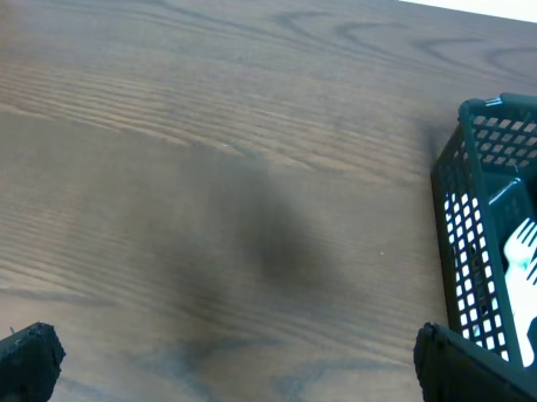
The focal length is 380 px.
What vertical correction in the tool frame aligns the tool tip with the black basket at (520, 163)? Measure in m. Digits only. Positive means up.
-0.053
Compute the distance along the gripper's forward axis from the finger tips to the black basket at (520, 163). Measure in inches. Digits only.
11.8
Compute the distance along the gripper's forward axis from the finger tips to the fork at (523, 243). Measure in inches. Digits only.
9.4
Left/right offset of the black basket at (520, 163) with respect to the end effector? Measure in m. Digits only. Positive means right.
+0.295
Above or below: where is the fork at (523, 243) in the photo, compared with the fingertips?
above
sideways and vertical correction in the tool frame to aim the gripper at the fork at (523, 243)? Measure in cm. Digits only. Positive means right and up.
+27.6, -11.3
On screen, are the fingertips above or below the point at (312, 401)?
above
